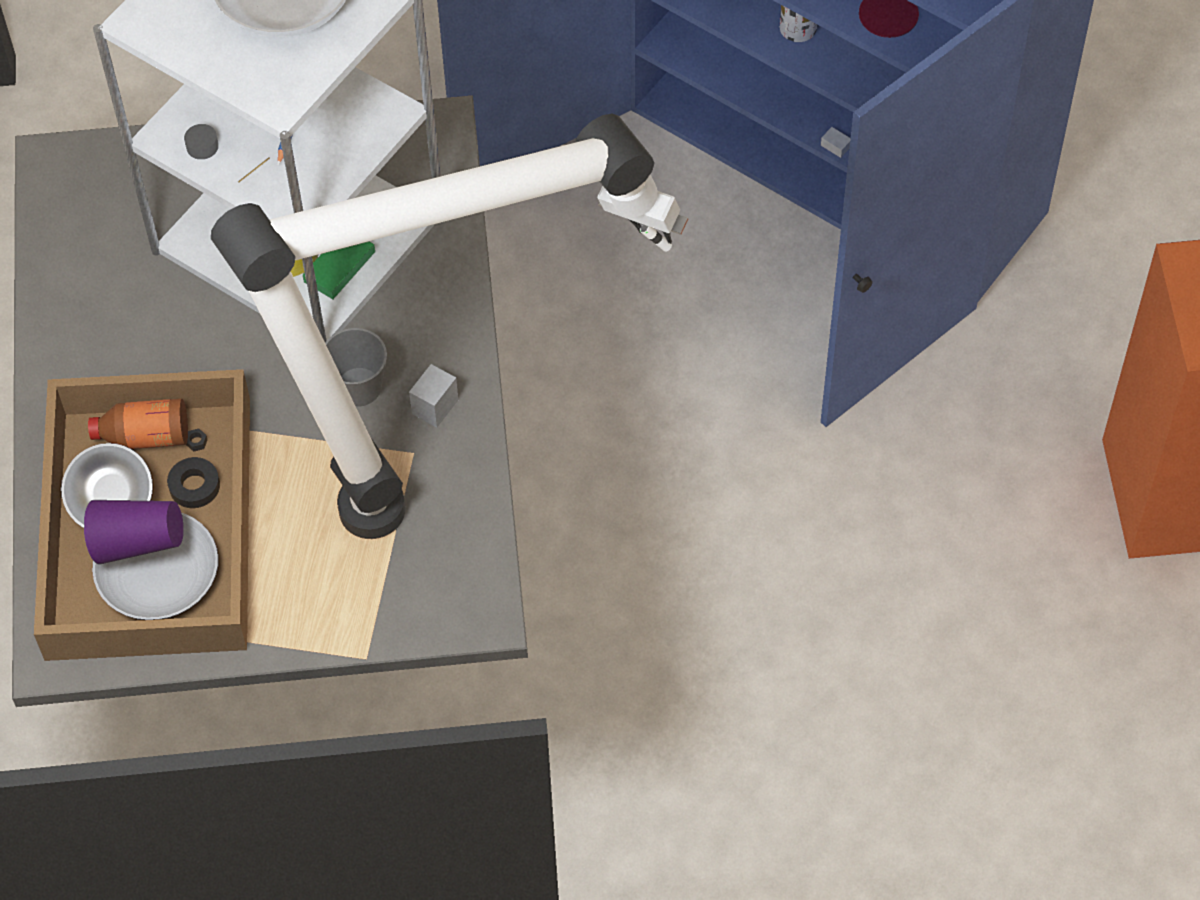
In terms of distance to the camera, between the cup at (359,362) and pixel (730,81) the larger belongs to pixel (730,81).
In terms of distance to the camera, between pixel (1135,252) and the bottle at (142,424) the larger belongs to pixel (1135,252).
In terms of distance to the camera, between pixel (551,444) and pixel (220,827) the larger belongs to pixel (551,444).
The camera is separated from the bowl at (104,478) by 3.69 metres.
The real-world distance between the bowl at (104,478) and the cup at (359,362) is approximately 0.38 metres.
